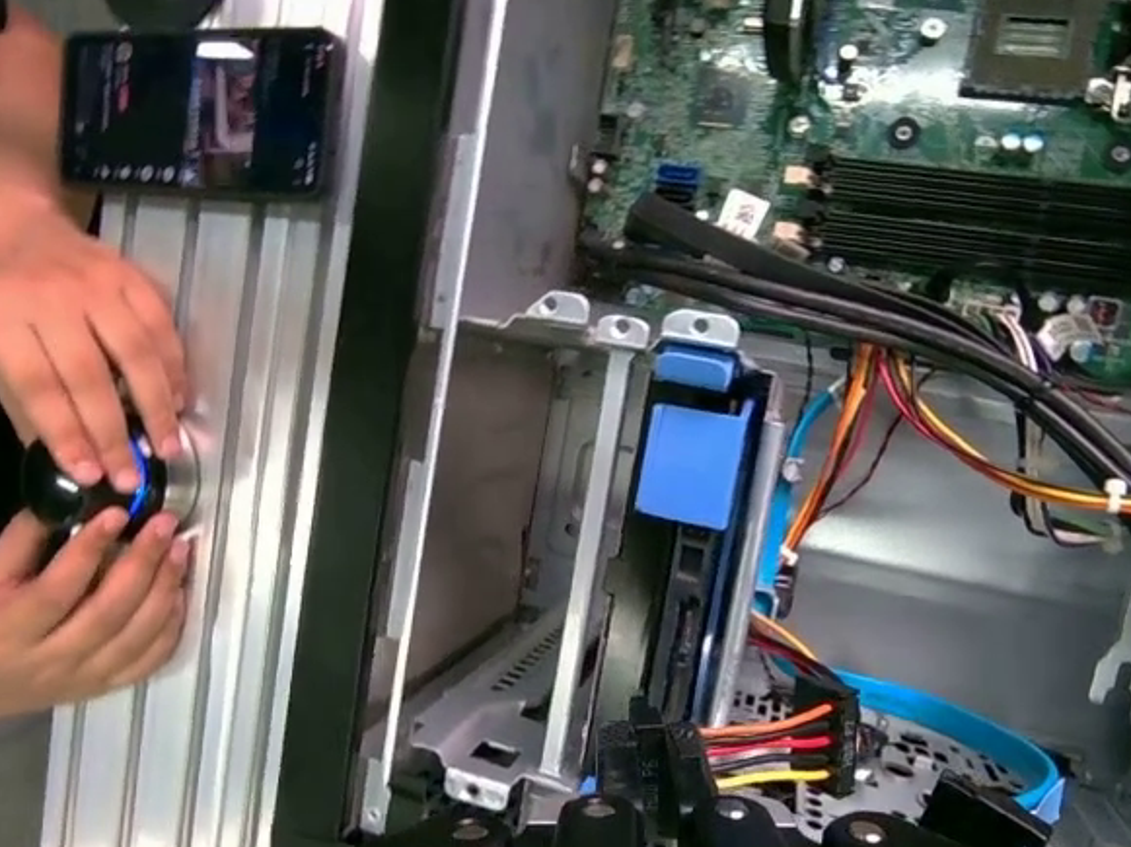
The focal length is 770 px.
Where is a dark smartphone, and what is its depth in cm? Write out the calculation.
Location: (211, 113)
Edge pixels: (201, 32), (201, 193)
Size in the image = 193 - 32 = 161 px
True size ≈ 7.7 cm
Depth = focal length · true size / size in the image = 770 · 7.7 / 161 = 36.8 cm
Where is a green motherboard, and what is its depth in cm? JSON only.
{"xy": [943, 90], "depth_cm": 28.7}
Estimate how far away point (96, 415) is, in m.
0.353
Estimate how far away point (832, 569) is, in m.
0.324
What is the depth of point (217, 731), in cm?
40.6
